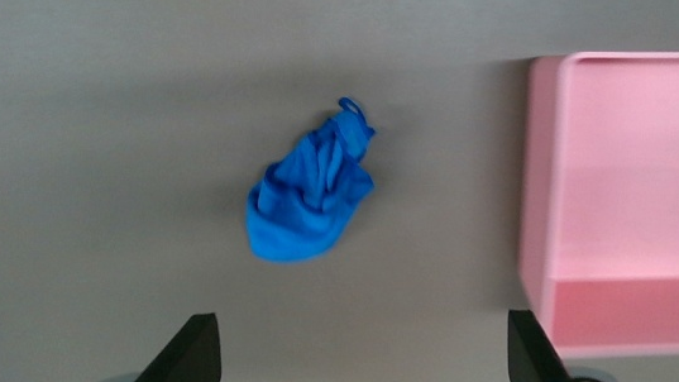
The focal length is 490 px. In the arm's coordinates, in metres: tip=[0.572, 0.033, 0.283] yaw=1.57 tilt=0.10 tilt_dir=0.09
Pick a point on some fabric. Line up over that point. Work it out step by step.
Fabric: at (307, 196)
Spot straight below the gripper: (377, 143)
Gap right in the image ≈ -0.060 m
Gap up in the image ≈ -0.039 m
Image right, in the arm's axes = (cos(yaw), sin(yaw)) = (cos(1.57), sin(1.57)) = (0.001, 1.000)
Image up, in the arm's axes = (-sin(yaw), cos(yaw)) = (-1.000, 0.001)
Move = gap right × image right + gap up × image up = -0.060 × (0.001, 1.000) + (-0.039) × (-1.000, 0.001) = (0.039, -0.060) m
Goal = tip + move = (0.572, 0.033) + (0.039, -0.060) = (0.611, -0.027) m
Distance to move = √(0.039² + (-0.060)²) = 0.072 m
Lined up to begin with (within 0.02 m)? 0.072 ≥ 0.02, so no
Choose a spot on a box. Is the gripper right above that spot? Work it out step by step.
Box: at (659, 235)
Spot straight below the gripper: (377, 143)
Gap right in the image ≈ 0.266 m
Gap up in the image ≈ -0.097 m
Image right, in the arm's axes = (cos(yaw), sin(yaw)) = (cos(1.57), sin(1.57)) = (0.001, 1.000)
Image up, in the arm's axes = (-sin(yaw), cos(yaw)) = (-1.000, 0.001)
Move = gap right × image right + gap up × image up = 0.266 × (0.001, 1.000) + (-0.097) × (-1.000, 0.001) = (0.097, 0.266) m
Goal = tip + move = (0.572, 0.033) + (0.097, 0.266) = (0.669, 0.299) m
Distance to move = √(0.097² + 0.266²) = 0.283 m
Lined up (within 0.02 m)? 0.283 ≥ 0.02, so no
